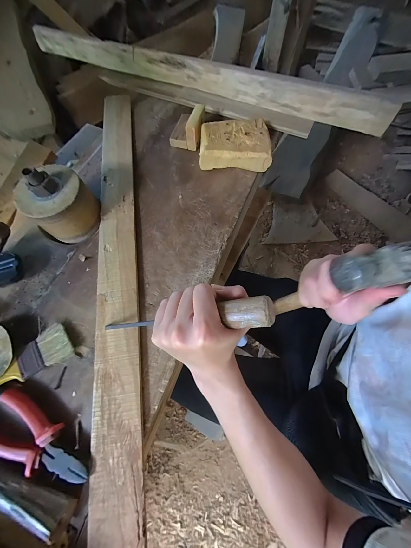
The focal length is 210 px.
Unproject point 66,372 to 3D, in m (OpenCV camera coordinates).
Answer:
(-0.198, 0.139, 0.293)

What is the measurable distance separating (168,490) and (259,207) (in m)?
1.13

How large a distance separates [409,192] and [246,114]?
134.6cm

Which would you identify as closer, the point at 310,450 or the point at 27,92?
the point at 310,450

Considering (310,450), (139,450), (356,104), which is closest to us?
(139,450)

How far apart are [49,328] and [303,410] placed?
0.44 meters

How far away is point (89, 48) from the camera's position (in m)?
0.51

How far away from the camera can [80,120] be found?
1.45m

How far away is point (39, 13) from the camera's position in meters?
1.47

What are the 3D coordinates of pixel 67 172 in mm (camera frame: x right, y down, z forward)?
(-221, -162, 331)

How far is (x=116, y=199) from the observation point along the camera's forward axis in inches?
15.23

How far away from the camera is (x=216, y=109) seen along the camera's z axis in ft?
1.53

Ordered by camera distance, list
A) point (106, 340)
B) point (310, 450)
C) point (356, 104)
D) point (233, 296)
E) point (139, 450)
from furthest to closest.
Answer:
point (356, 104), point (310, 450), point (106, 340), point (139, 450), point (233, 296)

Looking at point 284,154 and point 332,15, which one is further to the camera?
point 332,15

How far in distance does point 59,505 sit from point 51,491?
0.055 ft

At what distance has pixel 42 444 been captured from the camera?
0.816 feet

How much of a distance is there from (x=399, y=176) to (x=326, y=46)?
121.0 centimetres

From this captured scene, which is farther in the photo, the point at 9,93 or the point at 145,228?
the point at 9,93

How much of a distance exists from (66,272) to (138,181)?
215 mm

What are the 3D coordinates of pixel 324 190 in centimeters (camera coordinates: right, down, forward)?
(72.8, -51.4, 126.6)

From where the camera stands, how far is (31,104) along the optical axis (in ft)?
4.00

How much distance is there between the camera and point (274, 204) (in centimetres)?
126.6

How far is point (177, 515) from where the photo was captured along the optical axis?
32.17 inches
